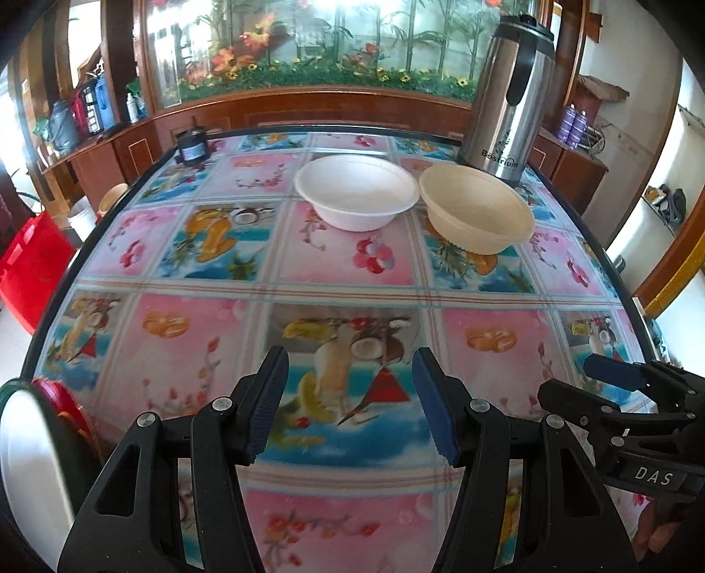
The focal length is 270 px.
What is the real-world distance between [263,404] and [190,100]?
4.545ft

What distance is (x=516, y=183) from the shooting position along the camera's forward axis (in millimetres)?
386

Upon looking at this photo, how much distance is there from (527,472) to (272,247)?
0.266 meters

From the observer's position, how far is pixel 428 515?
12.5 centimetres

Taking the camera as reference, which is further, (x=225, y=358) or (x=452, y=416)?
(x=225, y=358)

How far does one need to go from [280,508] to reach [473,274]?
0.262 m

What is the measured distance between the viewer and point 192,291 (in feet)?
0.739

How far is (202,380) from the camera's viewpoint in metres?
0.175

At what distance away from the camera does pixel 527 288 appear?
0.249m

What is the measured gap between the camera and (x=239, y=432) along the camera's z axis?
0.220 ft

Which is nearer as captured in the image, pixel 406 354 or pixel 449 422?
pixel 449 422

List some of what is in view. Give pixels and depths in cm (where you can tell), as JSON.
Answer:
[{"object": "white plate", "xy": [27, 463]}, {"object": "cream bowl", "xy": [478, 212], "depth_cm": 31.5}, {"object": "white bowl", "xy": [357, 192], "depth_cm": 31.3}, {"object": "tall steel thermos jug", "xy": [513, 95], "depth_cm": 24.9}, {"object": "small dark jar", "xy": [193, 148], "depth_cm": 36.9}]

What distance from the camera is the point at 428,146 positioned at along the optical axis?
455mm

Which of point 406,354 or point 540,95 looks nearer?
point 406,354

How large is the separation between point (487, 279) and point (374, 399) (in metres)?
0.168

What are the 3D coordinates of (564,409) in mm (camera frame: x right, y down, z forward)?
(112, 63, 98)

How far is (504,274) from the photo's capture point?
259 mm

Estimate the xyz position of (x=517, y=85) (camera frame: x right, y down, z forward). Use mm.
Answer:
(222, -267, 230)
